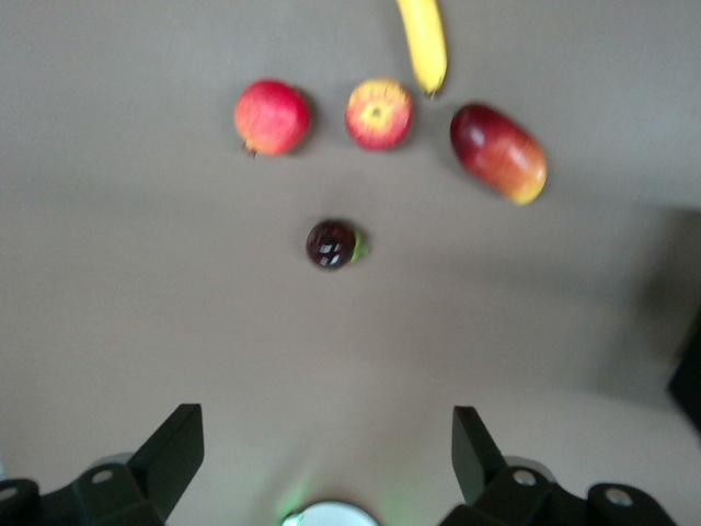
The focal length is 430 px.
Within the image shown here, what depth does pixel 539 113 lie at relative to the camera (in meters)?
0.457

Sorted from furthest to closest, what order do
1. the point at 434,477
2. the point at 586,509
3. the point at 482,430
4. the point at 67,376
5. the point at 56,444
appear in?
1. the point at 56,444
2. the point at 67,376
3. the point at 434,477
4. the point at 482,430
5. the point at 586,509

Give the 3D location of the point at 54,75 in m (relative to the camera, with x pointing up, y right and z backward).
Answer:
(0.241, -0.375, -0.527)

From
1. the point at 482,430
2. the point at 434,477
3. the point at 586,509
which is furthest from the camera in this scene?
the point at 434,477

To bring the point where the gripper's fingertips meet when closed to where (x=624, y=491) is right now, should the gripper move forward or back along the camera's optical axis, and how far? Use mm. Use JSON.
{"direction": "back", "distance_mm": 68}

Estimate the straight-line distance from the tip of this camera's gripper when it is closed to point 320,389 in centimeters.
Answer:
47.6

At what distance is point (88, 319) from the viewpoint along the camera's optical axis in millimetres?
648

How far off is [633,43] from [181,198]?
542 millimetres

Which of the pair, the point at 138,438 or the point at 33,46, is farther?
the point at 138,438

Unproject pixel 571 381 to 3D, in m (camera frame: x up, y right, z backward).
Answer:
(-0.151, 0.287, -0.558)

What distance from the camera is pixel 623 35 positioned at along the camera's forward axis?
0.422 metres

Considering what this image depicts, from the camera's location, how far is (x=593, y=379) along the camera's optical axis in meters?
0.552

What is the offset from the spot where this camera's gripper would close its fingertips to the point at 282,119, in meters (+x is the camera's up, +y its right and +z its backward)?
(0.216, -0.064, -0.276)

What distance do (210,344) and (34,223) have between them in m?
0.306

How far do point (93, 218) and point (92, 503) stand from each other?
59.3 centimetres

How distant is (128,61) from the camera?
50.7 cm

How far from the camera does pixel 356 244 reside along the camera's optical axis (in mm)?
504

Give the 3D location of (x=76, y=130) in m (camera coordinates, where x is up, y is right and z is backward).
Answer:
(0.178, -0.361, -0.547)

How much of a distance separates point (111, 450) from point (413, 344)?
1.890 feet

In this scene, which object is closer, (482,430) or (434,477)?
(482,430)

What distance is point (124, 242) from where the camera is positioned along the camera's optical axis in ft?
1.945

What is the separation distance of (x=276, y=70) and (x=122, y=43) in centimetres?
19.2

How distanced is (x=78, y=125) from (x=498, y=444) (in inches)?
28.29

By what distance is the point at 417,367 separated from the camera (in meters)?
0.586

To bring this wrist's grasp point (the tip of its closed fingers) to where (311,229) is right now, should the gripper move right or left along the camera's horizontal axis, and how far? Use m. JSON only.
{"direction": "left", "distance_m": 0.044}

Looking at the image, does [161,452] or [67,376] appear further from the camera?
[67,376]

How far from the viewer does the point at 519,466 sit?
0.361 ft
